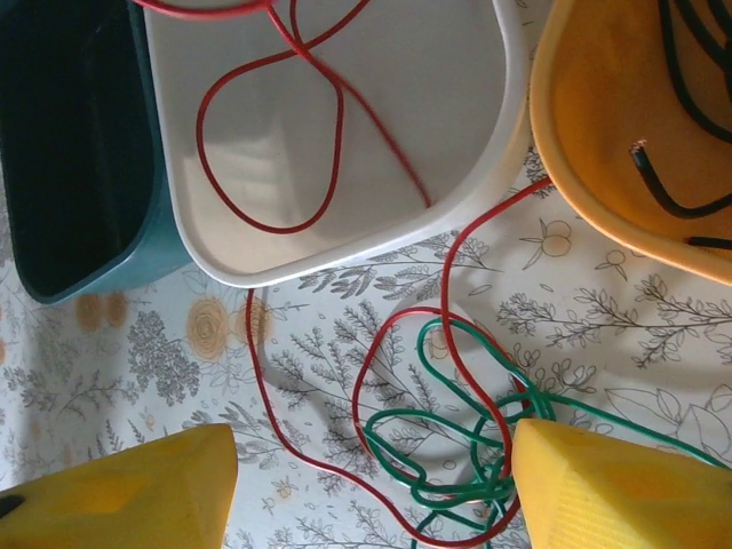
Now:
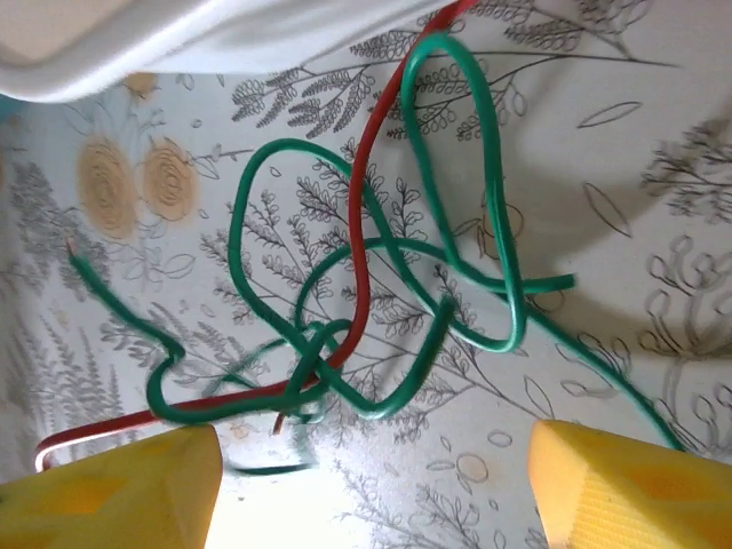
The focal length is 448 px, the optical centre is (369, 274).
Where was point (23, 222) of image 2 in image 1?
[134, 350]
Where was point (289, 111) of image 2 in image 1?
[332, 285]
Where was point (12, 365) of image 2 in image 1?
hidden
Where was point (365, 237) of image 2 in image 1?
[371, 350]
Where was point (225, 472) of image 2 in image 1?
[269, 530]
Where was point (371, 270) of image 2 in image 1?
[375, 369]
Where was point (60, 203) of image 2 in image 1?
[168, 336]
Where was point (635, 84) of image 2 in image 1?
[488, 278]
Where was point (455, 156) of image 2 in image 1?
[416, 308]
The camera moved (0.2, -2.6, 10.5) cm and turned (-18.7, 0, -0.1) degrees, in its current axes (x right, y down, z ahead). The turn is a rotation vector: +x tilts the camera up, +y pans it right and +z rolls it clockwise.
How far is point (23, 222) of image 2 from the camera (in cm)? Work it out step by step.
Match in image 1: (134, 350)
Lens distortion: small
Corrected for the turn = (134, 350) rotated by (18.7, 0, 0.1) degrees = (134, 202)
Shift in x = 134 - 23 = 111 px
Pixels from centre = 134 - 369 = -235 px
Depth = (focal length * move right - pixels from centre * move ahead) / shift = (448 * 0.2 - (-235) * 10.5) / 111 = (89.6 - (-2467.5)) / 111 = 2557.1 / 111 = 23.0 cm
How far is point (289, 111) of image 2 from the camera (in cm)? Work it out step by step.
Match in image 1: (332, 285)
Lens distortion: small
Corrected for the turn = (332, 285) rotated by (18.7, 0, 0.1) degrees = (330, 134)
Shift in x = 330 - 289 = 41 px
Pixels from centre = 330 - 369 = -39 px
Depth = (focal length * move right - pixels from centre * move ahead) / shift = (448 * 0.2 - (-39) * 10.5) / 41 = (89.6 - (-409.5)) / 41 = 499.1 / 41 = 12.2 cm
